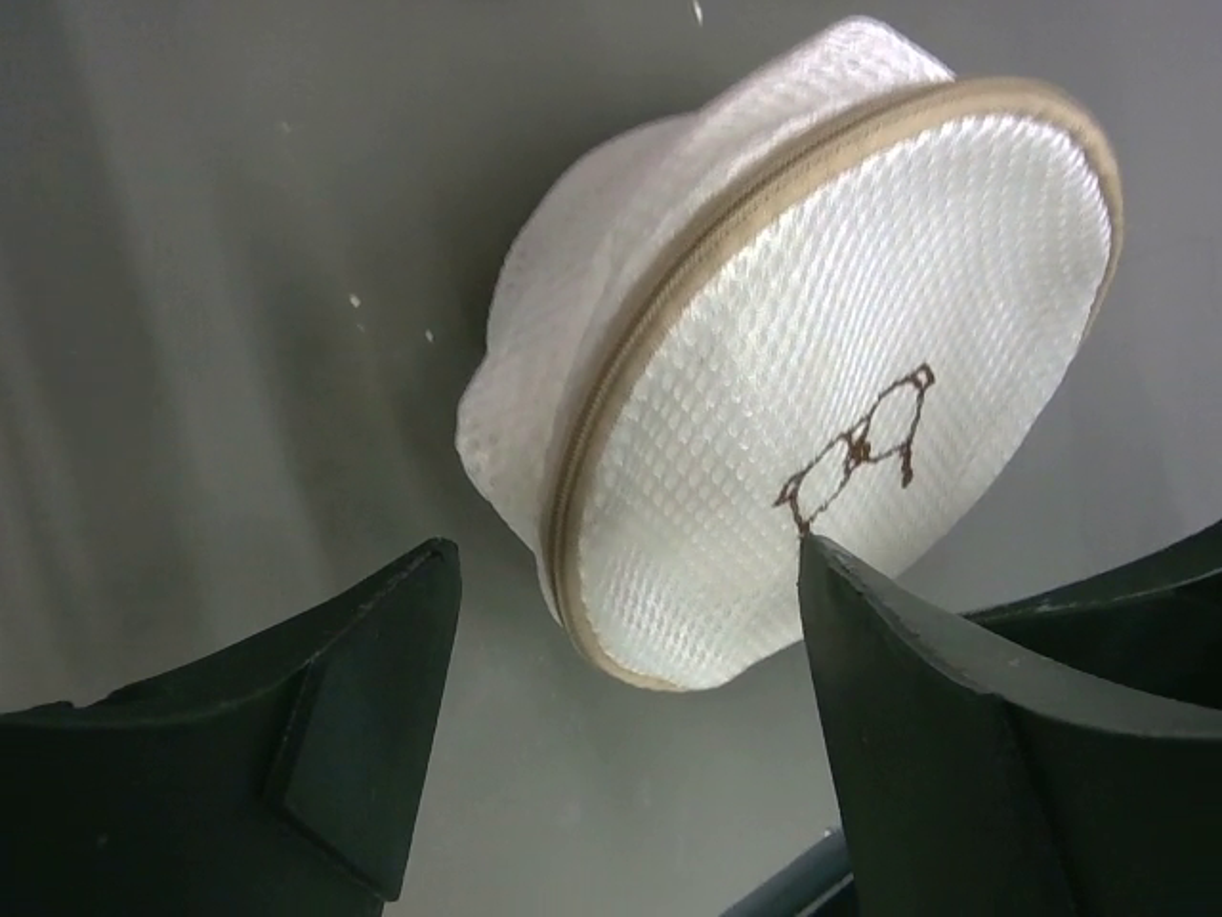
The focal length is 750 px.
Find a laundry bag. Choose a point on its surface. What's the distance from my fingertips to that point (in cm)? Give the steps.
Where the fingertips would meet: at (625, 556), depth ≈ 14.9 cm
Laundry bag: at (799, 306), depth ≈ 13.6 cm
Ahead = object depth - fingertip depth = 13.6 - 14.9 = -1.3 cm
Right of the fingertips ≈ 3.2 cm
Down from the fingertips ≈ -4.7 cm
Total distance = sqrt(ahead^2 + right^2 + down^2) = sqrt((-1.3)^2 + 3.2^2 + (-4.7)^2) = 5.8 cm
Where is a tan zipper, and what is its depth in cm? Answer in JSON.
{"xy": [833, 148], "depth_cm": 12.0}
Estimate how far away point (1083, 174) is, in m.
0.154
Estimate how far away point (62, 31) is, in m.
0.162
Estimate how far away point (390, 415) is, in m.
0.198
